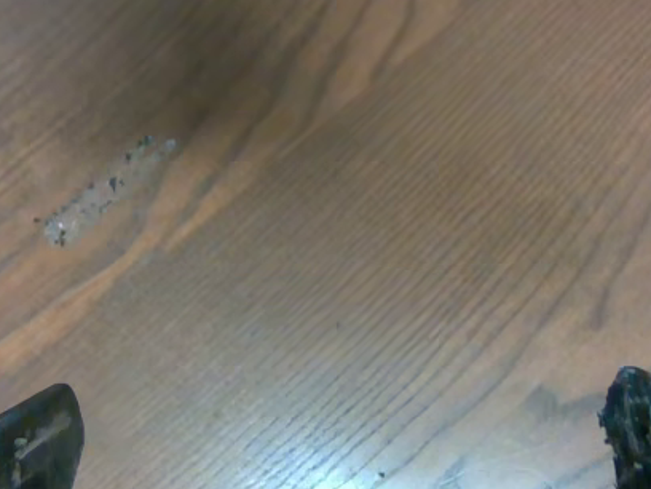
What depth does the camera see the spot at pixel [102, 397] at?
The spot at pixel [102, 397] lies at roughly 26.4 cm from the camera.
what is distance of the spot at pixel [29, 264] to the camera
The estimated depth of the spot at pixel [29, 264] from the camera is 26.7 cm.
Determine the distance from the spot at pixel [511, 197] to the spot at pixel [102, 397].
The distance of the spot at pixel [511, 197] from the spot at pixel [102, 397] is about 23.8 cm.
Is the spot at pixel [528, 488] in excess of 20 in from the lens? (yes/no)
No
